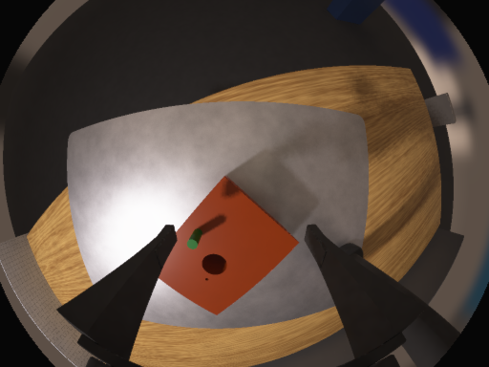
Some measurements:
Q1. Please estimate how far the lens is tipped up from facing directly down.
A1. About 6°

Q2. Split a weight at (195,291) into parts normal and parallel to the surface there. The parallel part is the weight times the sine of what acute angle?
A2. About 0°

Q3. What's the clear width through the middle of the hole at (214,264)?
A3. About 30 mm

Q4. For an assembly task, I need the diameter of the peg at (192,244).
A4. About 10 mm

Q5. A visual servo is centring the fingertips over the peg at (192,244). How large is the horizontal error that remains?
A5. About 47 mm

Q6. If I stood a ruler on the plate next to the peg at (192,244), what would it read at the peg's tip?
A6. About 31 mm

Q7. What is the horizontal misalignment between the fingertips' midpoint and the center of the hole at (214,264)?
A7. About 66 mm

